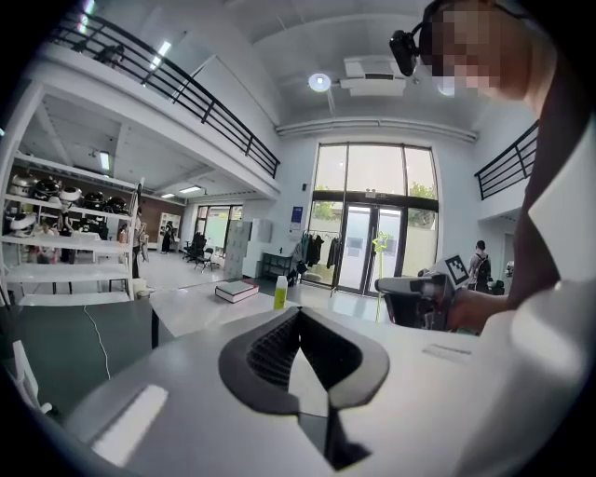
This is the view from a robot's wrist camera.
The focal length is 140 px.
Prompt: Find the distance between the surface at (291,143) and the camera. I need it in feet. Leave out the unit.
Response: 13.9

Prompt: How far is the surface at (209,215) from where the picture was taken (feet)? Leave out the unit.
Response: 18.4

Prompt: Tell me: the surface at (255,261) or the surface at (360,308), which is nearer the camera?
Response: surface at (360,308)

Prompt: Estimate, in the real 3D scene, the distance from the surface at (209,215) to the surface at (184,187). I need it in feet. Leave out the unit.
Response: 6.7

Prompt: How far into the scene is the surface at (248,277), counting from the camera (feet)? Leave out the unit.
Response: 12.4

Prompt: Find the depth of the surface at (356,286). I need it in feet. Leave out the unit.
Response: 11.2

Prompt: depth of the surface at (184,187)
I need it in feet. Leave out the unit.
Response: 12.1

